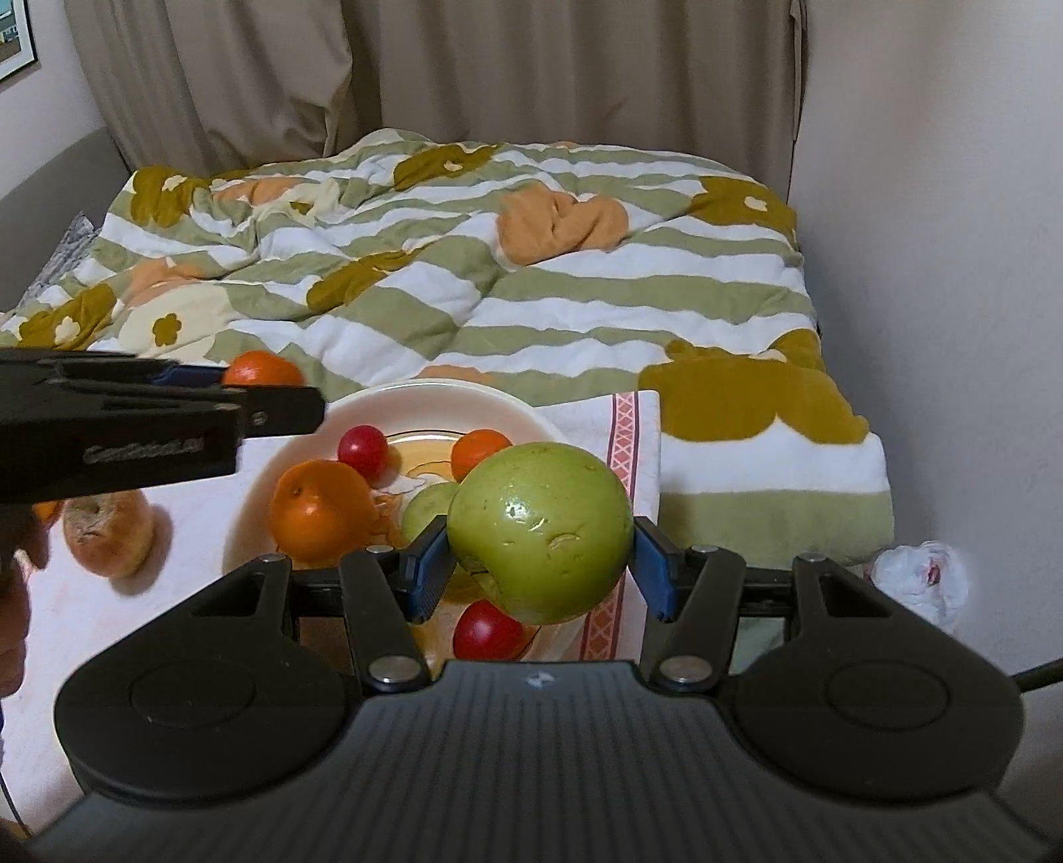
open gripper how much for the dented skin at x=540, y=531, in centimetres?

~4.4cm

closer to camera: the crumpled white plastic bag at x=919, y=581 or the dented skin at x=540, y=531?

the dented skin

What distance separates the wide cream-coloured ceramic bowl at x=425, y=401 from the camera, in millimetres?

~292mm

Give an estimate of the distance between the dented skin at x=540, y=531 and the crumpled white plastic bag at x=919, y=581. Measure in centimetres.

~59.2cm

